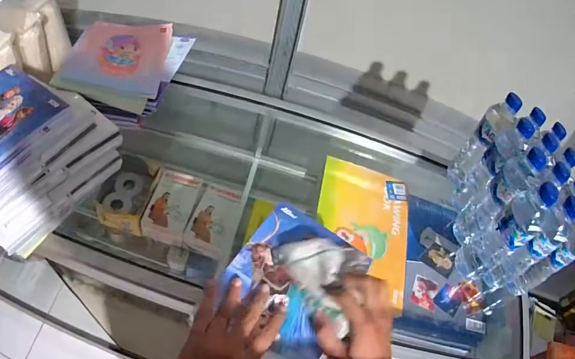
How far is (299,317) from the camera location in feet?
1.38

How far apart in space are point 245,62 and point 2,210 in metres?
1.09

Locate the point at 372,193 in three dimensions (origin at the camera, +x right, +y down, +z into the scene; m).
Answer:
(0.176, 0.027, 0.739)

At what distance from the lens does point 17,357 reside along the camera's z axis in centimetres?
109.0

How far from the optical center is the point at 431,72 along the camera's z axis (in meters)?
1.14

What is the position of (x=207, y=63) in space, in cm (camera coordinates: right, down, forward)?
(-26.4, -40.6, 120.8)

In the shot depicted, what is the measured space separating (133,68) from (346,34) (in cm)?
82.2

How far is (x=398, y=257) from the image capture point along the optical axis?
67.4cm

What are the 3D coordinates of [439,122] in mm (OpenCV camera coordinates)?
(545, -200, 1201)

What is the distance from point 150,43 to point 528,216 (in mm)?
688

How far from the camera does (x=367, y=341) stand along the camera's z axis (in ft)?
1.25

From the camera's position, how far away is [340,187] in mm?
728

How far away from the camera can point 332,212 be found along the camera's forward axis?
693 mm

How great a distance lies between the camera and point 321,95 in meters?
1.25

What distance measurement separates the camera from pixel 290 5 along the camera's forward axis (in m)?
1.05
